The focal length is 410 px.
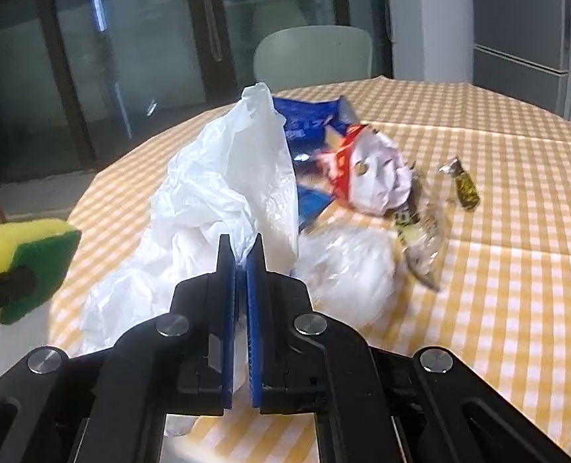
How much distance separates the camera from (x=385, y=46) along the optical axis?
6.759ft

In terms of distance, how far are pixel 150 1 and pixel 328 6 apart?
962mm

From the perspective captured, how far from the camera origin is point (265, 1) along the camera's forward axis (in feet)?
6.11

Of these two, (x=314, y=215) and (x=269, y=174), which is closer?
(x=269, y=174)

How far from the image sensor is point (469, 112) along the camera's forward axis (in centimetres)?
62.4

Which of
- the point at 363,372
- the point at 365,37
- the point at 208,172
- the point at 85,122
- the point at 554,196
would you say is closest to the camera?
the point at 363,372

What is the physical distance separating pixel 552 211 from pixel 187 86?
2063 millimetres

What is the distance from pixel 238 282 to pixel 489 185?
0.42m

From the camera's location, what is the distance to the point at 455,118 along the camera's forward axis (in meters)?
0.61

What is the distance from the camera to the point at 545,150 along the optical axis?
490 mm

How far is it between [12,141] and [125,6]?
113.3 cm

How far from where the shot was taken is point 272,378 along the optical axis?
0.258 ft

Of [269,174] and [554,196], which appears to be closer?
[269,174]

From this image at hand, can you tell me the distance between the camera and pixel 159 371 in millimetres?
74

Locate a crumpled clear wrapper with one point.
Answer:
(348, 275)

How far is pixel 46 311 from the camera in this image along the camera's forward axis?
1.31 metres

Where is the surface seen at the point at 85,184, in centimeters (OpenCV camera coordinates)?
(-112.0, -23.5, 208.9)

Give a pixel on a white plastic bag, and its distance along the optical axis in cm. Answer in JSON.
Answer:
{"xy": [211, 212], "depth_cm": 13.6}

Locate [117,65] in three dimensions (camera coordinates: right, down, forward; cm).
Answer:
(-92.2, -89.4, 197.4)
